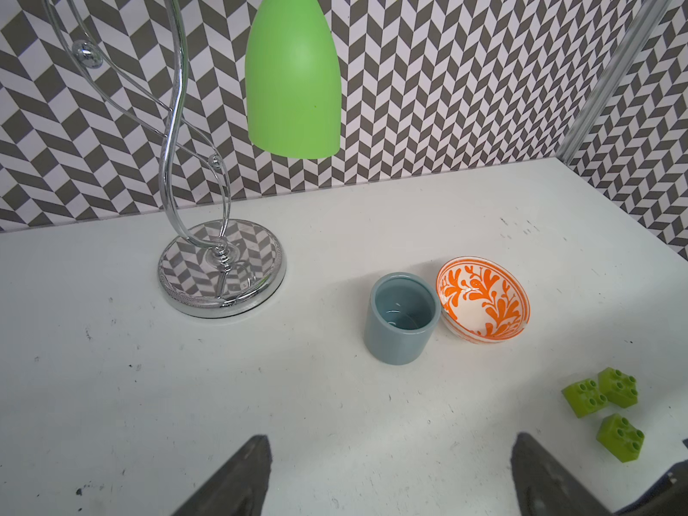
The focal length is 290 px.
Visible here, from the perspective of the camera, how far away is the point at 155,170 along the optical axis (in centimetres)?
45.1

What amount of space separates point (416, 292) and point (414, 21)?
38.0 cm

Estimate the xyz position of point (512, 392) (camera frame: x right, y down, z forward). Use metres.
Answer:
(0.196, 0.147, 0.308)

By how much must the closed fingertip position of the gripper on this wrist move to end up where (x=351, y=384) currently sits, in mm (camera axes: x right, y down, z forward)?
(-1, 75, 219)

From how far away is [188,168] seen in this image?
1.528ft

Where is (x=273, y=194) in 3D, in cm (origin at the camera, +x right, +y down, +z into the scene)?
(-12.0, -10.2, 53.8)

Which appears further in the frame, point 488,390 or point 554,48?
point 554,48

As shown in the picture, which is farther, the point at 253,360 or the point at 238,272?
the point at 238,272

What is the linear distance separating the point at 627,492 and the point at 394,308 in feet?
0.956

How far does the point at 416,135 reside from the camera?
565mm

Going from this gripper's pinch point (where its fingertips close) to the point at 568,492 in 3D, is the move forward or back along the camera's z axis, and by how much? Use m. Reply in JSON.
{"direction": "back", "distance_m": 0.033}

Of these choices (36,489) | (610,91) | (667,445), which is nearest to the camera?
(36,489)

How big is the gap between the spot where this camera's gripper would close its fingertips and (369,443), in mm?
216

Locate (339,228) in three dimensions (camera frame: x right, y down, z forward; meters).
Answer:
(-0.003, -0.041, 0.475)

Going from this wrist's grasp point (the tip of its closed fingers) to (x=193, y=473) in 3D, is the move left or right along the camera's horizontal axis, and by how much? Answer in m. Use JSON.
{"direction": "left", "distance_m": 0.141}

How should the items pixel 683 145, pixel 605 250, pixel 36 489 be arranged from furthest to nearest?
pixel 683 145 → pixel 605 250 → pixel 36 489

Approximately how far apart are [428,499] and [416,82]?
1.797 feet

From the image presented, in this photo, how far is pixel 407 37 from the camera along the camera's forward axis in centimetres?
44.9

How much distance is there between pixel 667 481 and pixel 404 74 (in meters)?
0.539

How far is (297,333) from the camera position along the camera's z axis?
34.8cm

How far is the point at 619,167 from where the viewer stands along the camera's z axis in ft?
2.079

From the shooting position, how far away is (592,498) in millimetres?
56

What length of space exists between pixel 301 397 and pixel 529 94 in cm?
70.2

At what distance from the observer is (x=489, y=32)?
0.485m

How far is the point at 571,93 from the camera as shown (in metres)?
0.631

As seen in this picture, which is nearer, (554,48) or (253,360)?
(253,360)

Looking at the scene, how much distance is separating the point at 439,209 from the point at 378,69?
0.770ft
